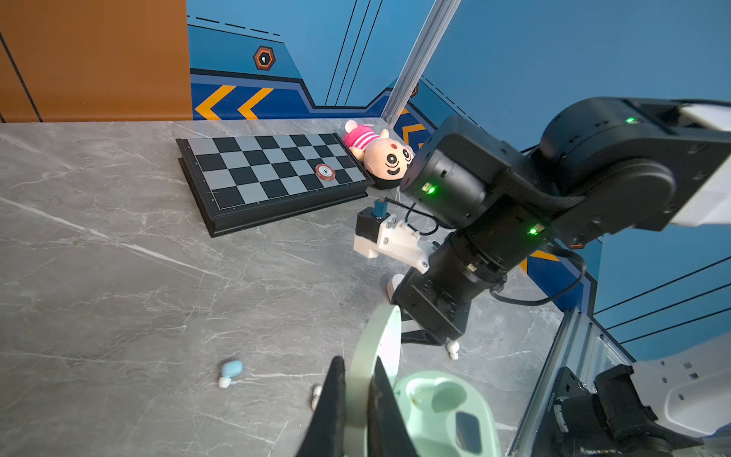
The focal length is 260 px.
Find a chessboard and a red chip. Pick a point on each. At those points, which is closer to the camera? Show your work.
Chessboard: pixel (257, 179), depth ≈ 41.4 cm
Red chip: pixel (326, 173), depth ≈ 48.9 cm
Comparison: 41.4 < 48.9
Closer: chessboard
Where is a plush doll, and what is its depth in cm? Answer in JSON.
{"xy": [384, 156], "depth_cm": 54.2}
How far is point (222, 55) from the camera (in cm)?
47.1
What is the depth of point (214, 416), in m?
0.258
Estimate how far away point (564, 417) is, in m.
0.400
